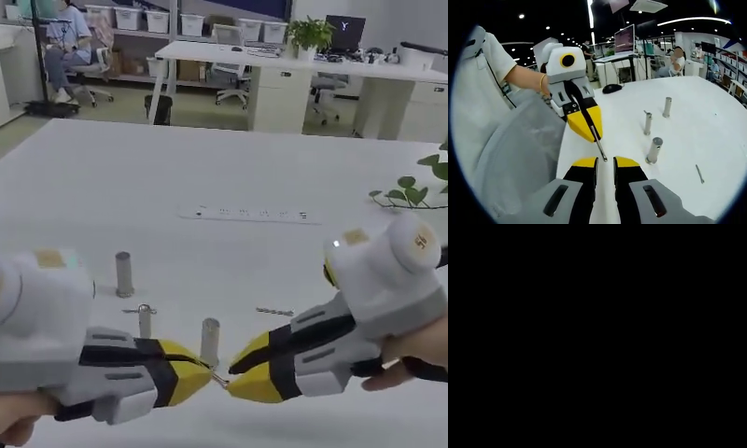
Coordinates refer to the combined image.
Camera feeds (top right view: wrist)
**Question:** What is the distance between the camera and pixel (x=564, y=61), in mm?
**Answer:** Somewhere near 140 millimeters.

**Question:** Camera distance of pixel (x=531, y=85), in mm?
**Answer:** Depth: 237 millimeters.

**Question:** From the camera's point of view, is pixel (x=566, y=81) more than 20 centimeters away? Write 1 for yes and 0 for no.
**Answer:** 0

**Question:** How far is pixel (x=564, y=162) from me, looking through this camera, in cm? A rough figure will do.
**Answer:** It's 21 centimeters away.

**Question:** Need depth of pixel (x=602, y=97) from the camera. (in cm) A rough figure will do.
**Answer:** 48 centimeters from the camera.

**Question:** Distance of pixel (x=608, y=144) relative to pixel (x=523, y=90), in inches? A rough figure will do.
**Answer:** That's roughly 13 inches.

